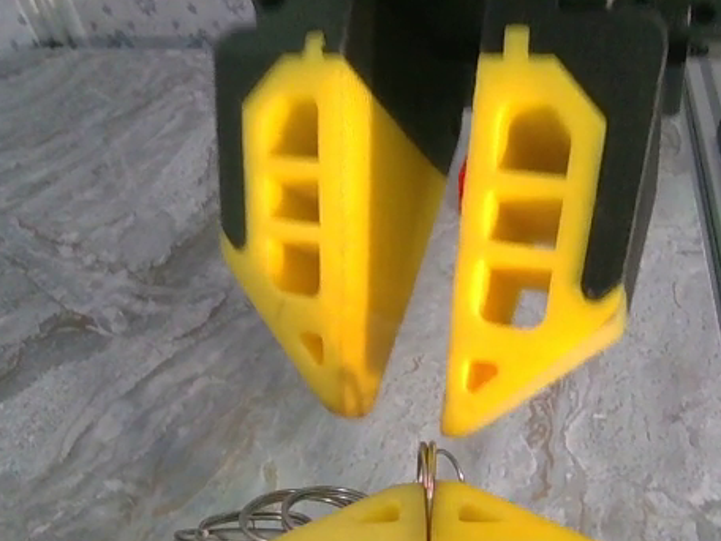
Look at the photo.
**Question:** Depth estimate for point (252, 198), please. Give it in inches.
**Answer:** 4.4

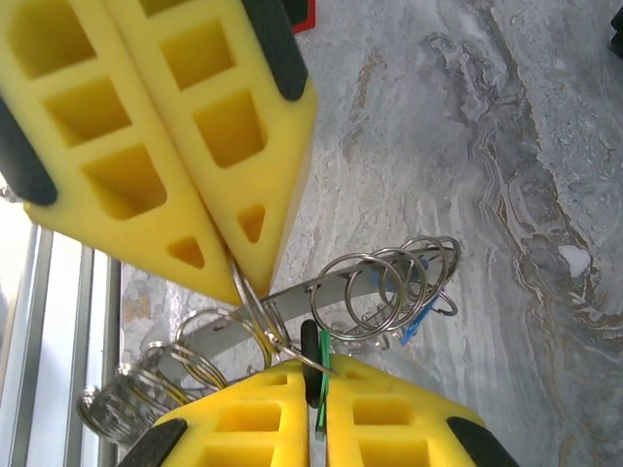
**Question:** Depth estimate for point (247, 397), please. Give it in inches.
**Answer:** 2.8

